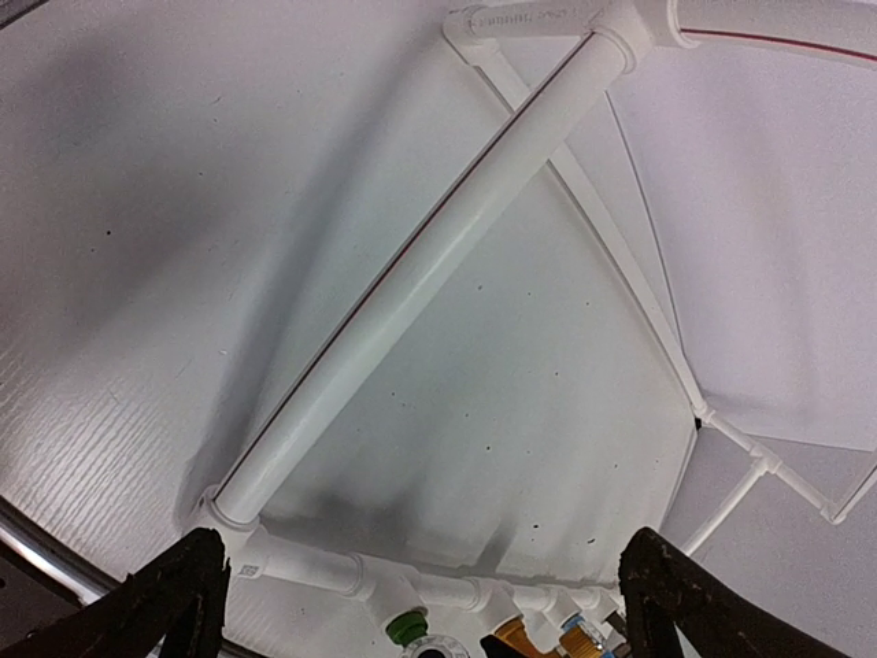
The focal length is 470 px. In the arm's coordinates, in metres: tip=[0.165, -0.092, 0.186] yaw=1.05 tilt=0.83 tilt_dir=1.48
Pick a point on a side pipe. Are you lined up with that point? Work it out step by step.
Side pipe: pixel (439, 261)
Where the gripper would land if it went straight down: (183, 385)
Gap right in the image ~ 0.080 m
Gap up in the image ~ 0.063 m
Image right, in the arm's axes = (cos(yaw), sin(yaw)) = (cos(1.05), sin(1.05)) = (0.498, 0.867)
Image up, in the arm's axes = (-sin(yaw), cos(yaw)) = (-0.867, 0.498)
Move = gap right * image right + gap up * image up = 0.080 * (0.498, 0.867) + 0.063 * (-0.867, 0.498) = (-0.015, 0.101) m
New position = tip + move = (0.165, -0.092) + (-0.015, 0.101) = (0.150, 0.009) m
Length of the move = sqrt((-0.015)**2 + 0.101**2) = 0.102 m
Lined up (within 0.02 m)? 0.102 >= 0.02, so no
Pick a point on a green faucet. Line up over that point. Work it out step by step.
Green faucet: pixel (406, 625)
Where the gripper would land if it went straight down: (183, 385)
Gap right in the image ~ 0.091 m
Gap up in the image ~ -0.167 m
Image right, in the arm's axes = (cos(yaw), sin(yaw)) = (cos(1.05), sin(1.05)) = (0.498, 0.867)
Image up, in the arm's axes = (-sin(yaw), cos(yaw)) = (-0.867, 0.498)
Move = gap right * image right + gap up * image up = 0.091 * (0.498, 0.867) + (-0.167) * (-0.867, 0.498) = (0.190, -0.004) m
New position = tip + move = (0.165, -0.092) + (0.190, -0.004) = (0.355, -0.096) m
Length of the move = sqrt(0.190**2 + (-0.004)**2) = 0.190 m
Lined up before moving (within 0.02 m)? 0.190 >= 0.02, so no
